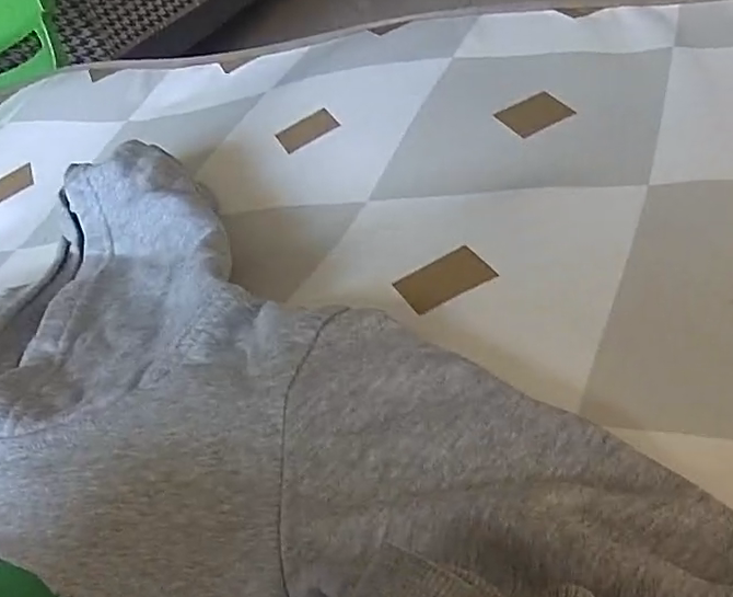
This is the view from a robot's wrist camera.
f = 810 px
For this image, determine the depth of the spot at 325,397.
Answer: about 304 millimeters
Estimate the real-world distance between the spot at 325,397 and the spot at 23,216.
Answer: about 522 millimeters
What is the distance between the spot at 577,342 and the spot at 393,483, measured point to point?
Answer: about 102 millimeters
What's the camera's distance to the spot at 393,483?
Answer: about 269 millimeters
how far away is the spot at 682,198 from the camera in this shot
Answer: about 395 millimeters
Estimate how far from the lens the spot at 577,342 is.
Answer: about 321 millimeters
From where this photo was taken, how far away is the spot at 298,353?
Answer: about 323 millimeters
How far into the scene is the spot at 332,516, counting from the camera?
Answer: about 265 millimeters
